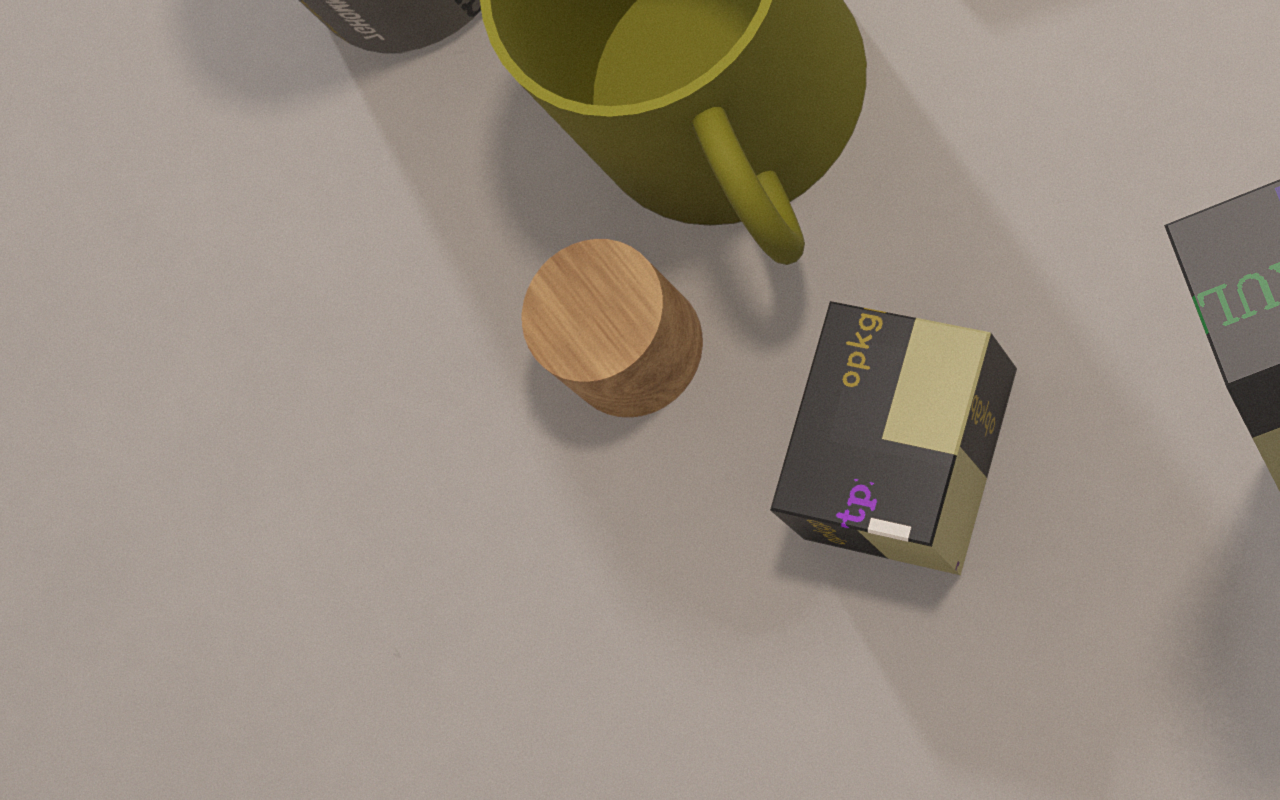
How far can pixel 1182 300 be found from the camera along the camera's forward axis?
85.3cm

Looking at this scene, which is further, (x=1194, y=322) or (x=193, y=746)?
(x=193, y=746)

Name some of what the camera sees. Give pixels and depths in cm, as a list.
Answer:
- cylinder (612, 328): 86.6 cm
- box (895, 437): 83.0 cm

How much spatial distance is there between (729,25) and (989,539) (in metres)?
0.18

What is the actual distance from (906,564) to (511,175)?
182mm

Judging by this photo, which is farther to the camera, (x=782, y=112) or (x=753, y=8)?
(x=753, y=8)

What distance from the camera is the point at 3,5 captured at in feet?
3.33

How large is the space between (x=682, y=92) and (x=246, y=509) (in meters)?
0.21

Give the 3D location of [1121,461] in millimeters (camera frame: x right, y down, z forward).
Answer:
(136, 17, 846)

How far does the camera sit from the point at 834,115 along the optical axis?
2.900ft

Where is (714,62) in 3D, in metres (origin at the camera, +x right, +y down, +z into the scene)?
(0.023, -0.104, 0.918)

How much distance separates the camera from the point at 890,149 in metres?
0.90

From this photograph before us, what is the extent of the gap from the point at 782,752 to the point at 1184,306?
0.17 meters

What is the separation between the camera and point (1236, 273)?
0.65 metres

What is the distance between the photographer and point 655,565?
883 mm

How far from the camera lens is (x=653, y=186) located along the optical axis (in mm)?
880

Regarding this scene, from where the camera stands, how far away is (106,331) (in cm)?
96.7
